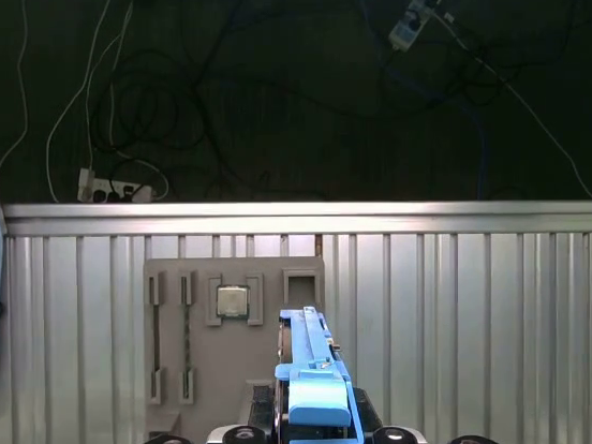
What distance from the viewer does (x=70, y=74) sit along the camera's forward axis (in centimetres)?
131.8

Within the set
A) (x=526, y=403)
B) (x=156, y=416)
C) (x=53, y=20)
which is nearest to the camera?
(x=156, y=416)

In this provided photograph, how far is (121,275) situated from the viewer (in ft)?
1.585

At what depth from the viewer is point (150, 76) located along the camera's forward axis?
4.329 ft

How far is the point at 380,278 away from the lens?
0.491 meters

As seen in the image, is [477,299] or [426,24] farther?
[426,24]

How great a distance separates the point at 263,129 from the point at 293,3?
1.301 ft

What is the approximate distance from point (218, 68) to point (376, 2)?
531 mm

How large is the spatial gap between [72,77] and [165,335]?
1.163 metres

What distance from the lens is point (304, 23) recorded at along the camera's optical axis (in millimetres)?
1330

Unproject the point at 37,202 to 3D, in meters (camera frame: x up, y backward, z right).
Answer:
(0.062, -1.314, -0.816)

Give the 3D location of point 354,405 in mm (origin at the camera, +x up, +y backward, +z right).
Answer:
(-56, -127, 18)

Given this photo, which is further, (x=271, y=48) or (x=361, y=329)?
(x=271, y=48)

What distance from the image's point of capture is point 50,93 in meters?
1.317

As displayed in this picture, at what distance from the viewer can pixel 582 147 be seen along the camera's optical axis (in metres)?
1.358

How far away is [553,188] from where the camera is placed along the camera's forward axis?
1.357m

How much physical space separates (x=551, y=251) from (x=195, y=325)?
42.3 centimetres

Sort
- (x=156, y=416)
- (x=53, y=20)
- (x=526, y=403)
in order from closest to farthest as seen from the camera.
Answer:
(x=156, y=416)
(x=526, y=403)
(x=53, y=20)

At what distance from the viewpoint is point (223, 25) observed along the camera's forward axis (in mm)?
1323

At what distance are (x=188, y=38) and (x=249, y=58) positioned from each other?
0.199 metres

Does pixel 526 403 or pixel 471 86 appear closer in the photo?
pixel 526 403

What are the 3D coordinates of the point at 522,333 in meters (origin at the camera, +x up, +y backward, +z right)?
(-0.131, -0.494, 0.266)

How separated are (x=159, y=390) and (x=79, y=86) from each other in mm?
1179
